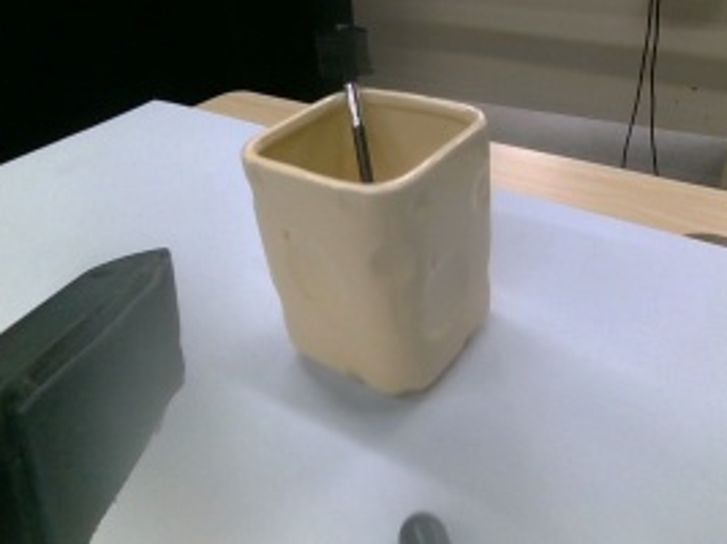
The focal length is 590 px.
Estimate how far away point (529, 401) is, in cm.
25.3
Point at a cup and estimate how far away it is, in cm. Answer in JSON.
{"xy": [374, 246], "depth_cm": 20.9}
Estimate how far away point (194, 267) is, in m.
0.359
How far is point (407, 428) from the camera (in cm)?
24.7
